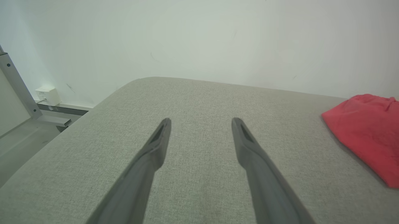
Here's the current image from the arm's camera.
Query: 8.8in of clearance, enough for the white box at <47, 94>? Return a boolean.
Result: true
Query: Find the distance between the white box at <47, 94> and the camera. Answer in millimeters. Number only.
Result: 722
